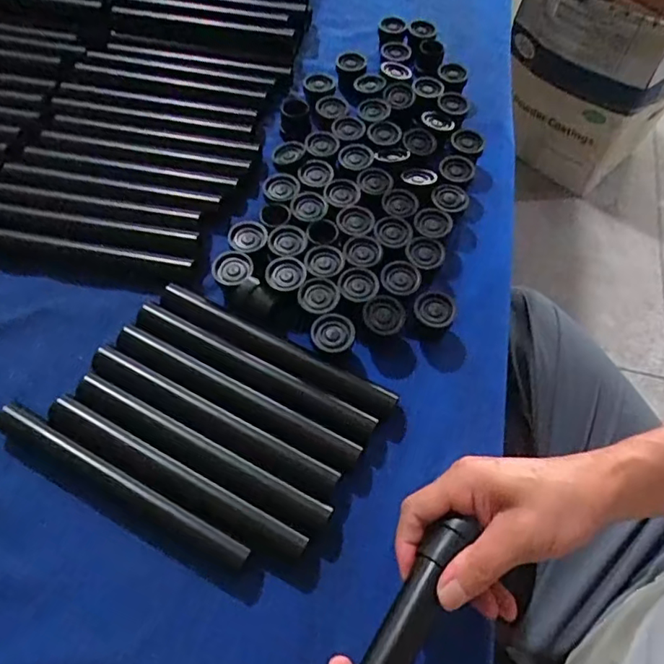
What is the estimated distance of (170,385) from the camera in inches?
16.66

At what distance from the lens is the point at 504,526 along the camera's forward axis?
12.34 inches

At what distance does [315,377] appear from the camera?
16.91 inches

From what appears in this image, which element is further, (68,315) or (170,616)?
(68,315)

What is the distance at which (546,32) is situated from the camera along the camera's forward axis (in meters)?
1.135

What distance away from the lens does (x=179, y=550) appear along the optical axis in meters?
0.378

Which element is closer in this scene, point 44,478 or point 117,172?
point 44,478

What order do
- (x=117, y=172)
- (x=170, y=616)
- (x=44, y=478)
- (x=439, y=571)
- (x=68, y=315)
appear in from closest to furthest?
(x=439, y=571) → (x=170, y=616) → (x=44, y=478) → (x=68, y=315) → (x=117, y=172)

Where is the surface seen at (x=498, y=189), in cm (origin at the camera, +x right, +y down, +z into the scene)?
(17.5, -15.0, 56.0)

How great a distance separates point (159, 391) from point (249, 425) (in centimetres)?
7.8

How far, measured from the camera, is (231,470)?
1.287 feet

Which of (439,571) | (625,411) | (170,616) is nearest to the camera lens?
(439,571)

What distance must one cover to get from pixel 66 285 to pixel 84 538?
22.4cm

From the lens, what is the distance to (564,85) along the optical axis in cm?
122.7

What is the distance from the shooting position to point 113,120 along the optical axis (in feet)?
1.832

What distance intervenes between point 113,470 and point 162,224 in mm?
228

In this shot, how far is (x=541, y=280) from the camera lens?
131.5 cm

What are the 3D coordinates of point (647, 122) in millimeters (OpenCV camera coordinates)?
(815, -541, 1374)

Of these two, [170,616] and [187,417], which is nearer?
[170,616]

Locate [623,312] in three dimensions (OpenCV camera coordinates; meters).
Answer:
(0.712, -0.047, 1.298)

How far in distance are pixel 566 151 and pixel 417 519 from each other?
1308mm

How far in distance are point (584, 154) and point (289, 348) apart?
1236 millimetres

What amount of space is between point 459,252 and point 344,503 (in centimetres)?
26.2
